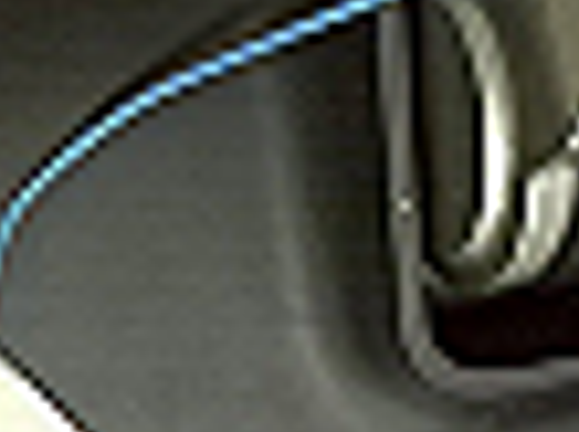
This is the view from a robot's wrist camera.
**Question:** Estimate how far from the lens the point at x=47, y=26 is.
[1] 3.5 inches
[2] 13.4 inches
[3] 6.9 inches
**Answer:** [2]

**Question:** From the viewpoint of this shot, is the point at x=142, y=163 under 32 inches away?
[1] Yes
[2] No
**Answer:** [1]

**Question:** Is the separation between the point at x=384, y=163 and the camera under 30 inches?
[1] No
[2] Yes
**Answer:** [2]

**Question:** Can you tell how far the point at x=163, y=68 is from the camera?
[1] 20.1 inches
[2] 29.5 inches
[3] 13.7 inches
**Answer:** [3]

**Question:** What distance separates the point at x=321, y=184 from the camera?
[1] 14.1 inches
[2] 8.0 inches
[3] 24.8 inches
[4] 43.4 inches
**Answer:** [1]

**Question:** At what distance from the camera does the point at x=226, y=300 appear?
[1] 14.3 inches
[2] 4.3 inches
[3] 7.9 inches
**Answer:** [1]

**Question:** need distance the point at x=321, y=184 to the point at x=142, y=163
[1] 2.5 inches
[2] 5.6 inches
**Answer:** [1]

